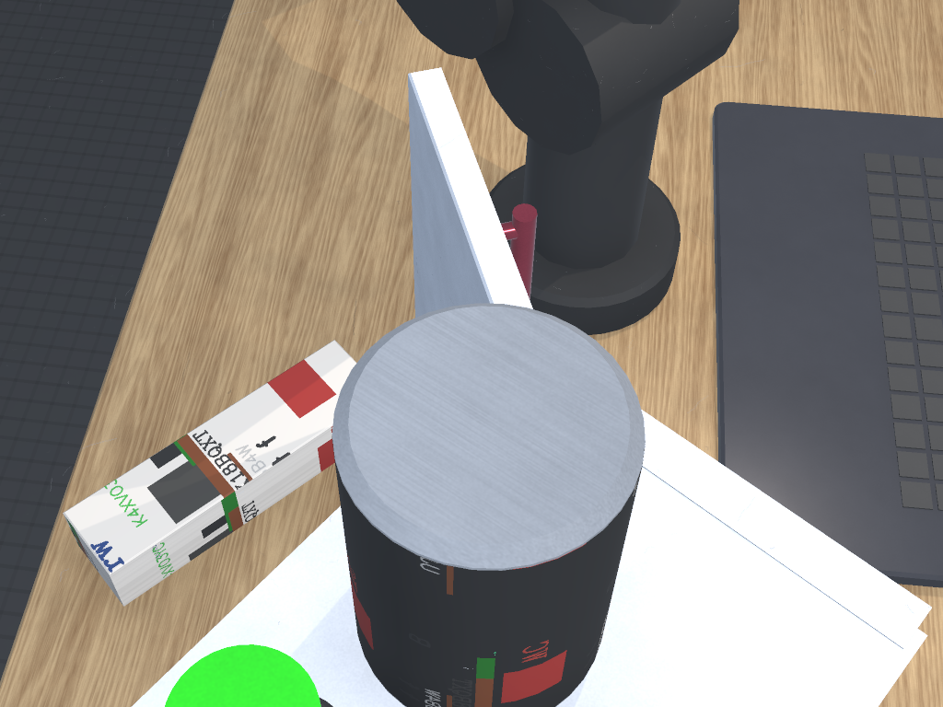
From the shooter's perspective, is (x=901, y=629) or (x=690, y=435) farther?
(x=690, y=435)

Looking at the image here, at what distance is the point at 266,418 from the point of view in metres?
0.714

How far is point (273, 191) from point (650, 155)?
0.260m

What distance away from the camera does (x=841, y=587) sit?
40.9 cm

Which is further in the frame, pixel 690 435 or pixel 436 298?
pixel 690 435

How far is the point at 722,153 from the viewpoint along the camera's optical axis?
869 mm

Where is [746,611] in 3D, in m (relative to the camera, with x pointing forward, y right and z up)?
(0.404, 0.083, -0.078)

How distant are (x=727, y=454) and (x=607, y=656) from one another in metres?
0.357

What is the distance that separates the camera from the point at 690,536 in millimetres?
419

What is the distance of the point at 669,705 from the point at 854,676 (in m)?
0.056

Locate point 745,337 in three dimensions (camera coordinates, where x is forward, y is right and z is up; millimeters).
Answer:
(783, 161, 9)

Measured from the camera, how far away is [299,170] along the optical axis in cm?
87.0

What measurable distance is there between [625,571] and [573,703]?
46 mm

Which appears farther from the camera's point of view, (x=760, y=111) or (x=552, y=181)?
(x=760, y=111)

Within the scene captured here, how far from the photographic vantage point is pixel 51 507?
1.464 meters

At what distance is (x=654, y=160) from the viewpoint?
880mm

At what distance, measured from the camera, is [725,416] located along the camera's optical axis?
0.750 m
